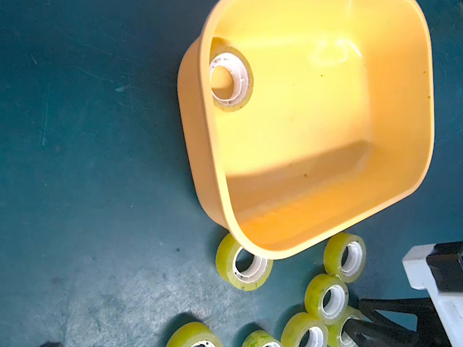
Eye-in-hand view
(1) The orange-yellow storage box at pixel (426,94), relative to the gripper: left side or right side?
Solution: Right.
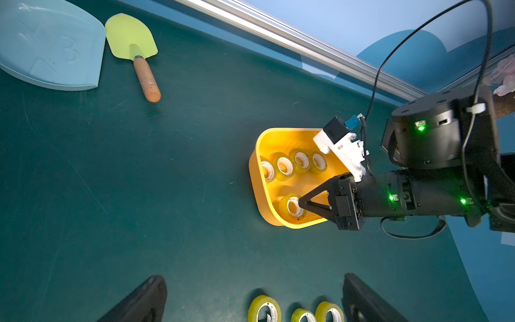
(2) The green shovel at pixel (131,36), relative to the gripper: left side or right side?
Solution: Left.
